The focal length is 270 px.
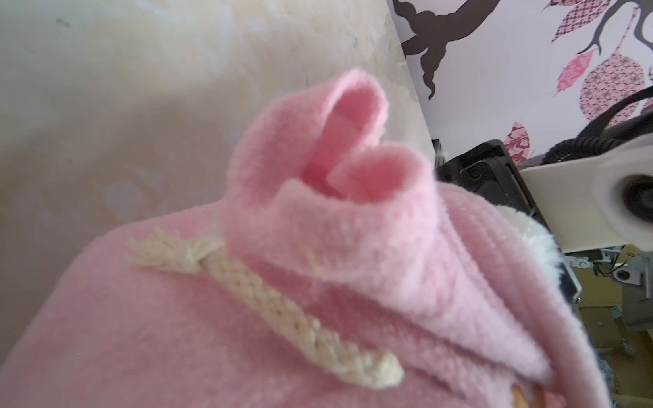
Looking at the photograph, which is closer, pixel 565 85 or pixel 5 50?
pixel 5 50

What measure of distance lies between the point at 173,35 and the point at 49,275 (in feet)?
0.359

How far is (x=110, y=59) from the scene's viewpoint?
0.103 metres

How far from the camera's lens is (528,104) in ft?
1.926

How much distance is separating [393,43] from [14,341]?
1.836 feet

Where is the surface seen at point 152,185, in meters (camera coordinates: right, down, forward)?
(-0.073, -0.007, 0.109)

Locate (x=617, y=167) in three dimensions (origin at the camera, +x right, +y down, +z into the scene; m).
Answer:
(0.119, -0.014, 0.111)

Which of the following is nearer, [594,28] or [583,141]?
[583,141]

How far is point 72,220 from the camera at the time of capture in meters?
0.086

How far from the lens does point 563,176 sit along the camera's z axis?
0.143 m

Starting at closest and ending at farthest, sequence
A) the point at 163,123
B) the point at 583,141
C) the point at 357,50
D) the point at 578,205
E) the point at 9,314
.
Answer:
the point at 9,314
the point at 163,123
the point at 578,205
the point at 583,141
the point at 357,50

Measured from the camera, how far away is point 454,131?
67.3cm

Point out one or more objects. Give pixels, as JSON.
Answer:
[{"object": "cream drawstring", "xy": [264, 307]}]

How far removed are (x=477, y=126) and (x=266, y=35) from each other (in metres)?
0.615

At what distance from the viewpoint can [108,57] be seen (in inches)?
4.05

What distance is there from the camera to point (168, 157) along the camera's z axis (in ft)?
0.381

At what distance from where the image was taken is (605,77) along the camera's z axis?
0.521 metres
